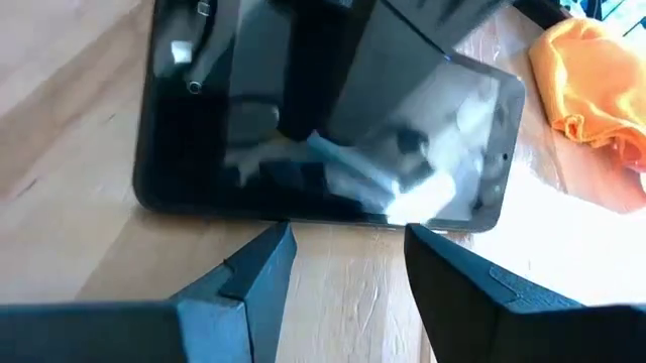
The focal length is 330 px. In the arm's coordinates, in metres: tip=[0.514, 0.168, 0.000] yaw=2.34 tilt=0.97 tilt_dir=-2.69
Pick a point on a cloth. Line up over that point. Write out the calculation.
Cloth: at (597, 91)
Going straight down, the gripper lands at: (337, 250)
Error right in the image ≈ 0.239 m
Error up in the image ≈ 0.168 m
Image right, in the arm's axes = (cos(yaw), sin(yaw)) = (cos(2.34), sin(2.34)) = (-0.696, 0.718)
Image up, in the arm's axes = (-sin(yaw), cos(yaw)) = (-0.718, -0.696)
Move = error right × image right + error up × image up = 0.239 × (-0.696, 0.718) + 0.168 × (-0.718, -0.696) = (-0.287, 0.055) m
Target = tip + move = (0.514, 0.168) + (-0.287, 0.055) = (0.227, 0.223) m
Distance to move = √((-0.287)² + 0.055²) = 0.292 m
Lined up already (within 0.02 m)? 0.292 ≥ 0.02, so no
